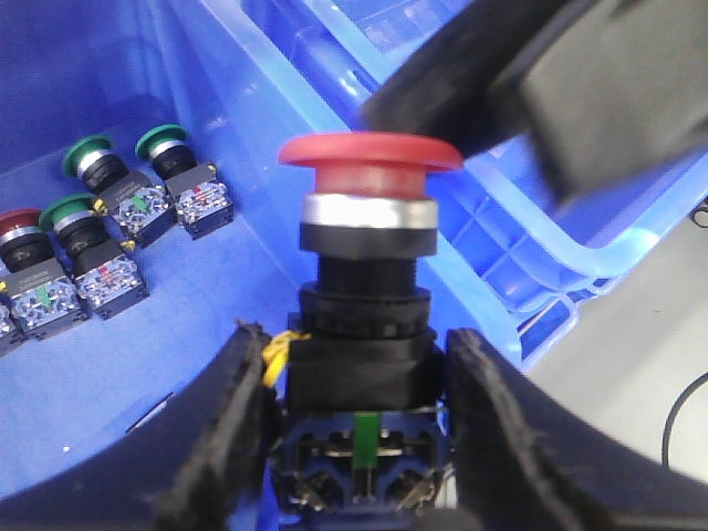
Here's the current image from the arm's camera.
[request] Out of the surface at column 482, row 298 and the surface at column 24, row 426, which one is the farther away?
[reply] surface at column 24, row 426
[request] Distance from camera: which is greater, the surface at column 136, row 453 or the surface at column 208, row 273?
[reply] surface at column 208, row 273
[request] Given the surface at column 105, row 47 and the surface at column 522, row 407, return the one closer to the camera.
[reply] surface at column 522, row 407
[request] Between the surface at column 105, row 47 and the surface at column 522, row 407, what's the distance? (in metres) Leave out the unit.
[reply] 0.366
[request] What is the true 3D distance from the surface at column 24, row 426 to the surface at column 208, row 273? (in metres) Leave out the unit.
[reply] 0.139
[request] Guess how far the surface at column 201, row 80 is from the lens. (in metres) Leave out the unit.
[reply] 0.334
[request] need distance the surface at column 201, row 80 to the surface at column 482, row 298
(in metres) Leave out the unit.
[reply] 0.217
